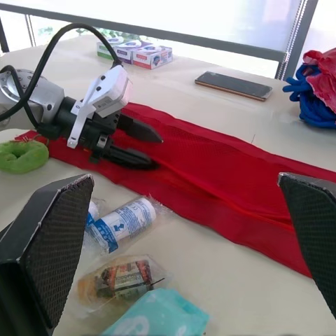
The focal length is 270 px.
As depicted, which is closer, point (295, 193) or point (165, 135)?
point (295, 193)

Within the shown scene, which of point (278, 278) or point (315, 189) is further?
point (278, 278)

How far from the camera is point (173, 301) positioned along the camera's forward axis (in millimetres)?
198

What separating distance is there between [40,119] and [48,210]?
0.268 m

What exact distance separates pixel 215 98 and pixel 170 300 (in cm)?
42.2

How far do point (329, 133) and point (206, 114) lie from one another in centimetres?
20.2

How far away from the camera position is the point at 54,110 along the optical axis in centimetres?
29.9

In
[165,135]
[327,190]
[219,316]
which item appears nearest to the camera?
[327,190]

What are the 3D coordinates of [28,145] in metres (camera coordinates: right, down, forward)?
(-0.181, -0.029, 0.346)

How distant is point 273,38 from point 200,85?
298mm

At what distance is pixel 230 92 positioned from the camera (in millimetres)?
567

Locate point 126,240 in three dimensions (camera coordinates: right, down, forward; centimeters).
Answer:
(-4.1, 7.0, 26.4)

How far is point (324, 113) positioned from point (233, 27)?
0.450 m

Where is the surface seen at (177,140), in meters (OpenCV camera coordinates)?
(0.013, -0.039, 0.387)

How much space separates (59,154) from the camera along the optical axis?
357 mm

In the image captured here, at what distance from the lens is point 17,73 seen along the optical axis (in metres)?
0.285

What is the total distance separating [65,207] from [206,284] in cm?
19.4

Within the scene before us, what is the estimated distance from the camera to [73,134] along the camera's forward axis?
291 millimetres

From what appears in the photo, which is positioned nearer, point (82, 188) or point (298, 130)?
point (82, 188)

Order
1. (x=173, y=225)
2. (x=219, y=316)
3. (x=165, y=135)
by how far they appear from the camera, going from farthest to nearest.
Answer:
(x=165, y=135), (x=173, y=225), (x=219, y=316)

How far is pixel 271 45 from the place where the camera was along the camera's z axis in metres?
0.735

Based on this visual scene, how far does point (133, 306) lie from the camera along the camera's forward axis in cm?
19.4

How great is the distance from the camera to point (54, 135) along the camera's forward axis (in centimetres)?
31.3
